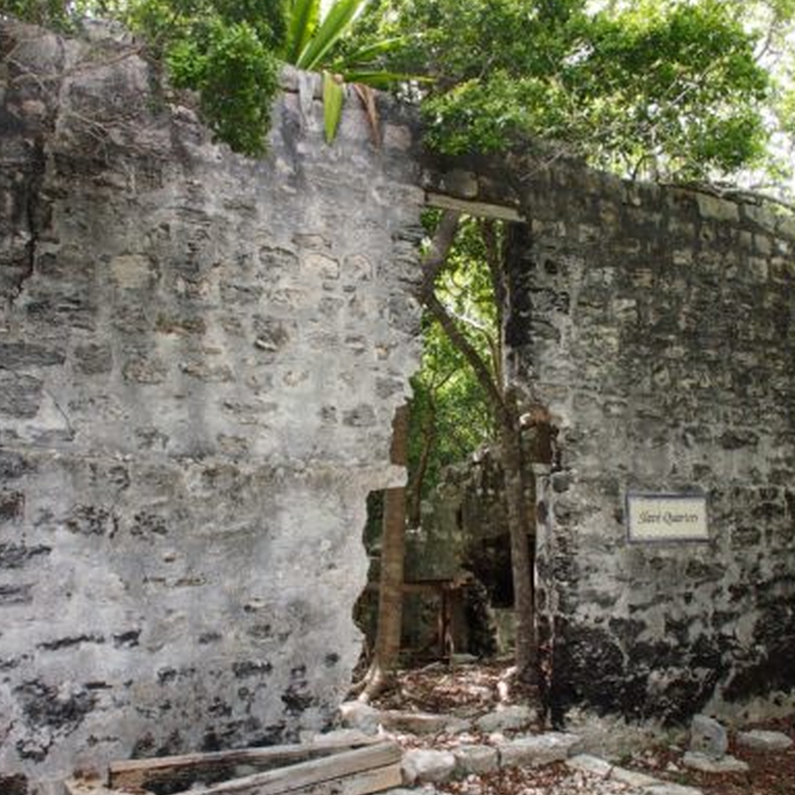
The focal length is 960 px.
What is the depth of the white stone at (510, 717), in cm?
623.4
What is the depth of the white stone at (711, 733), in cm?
628.7
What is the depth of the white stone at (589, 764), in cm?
555.9
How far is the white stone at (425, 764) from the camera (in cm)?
517.2
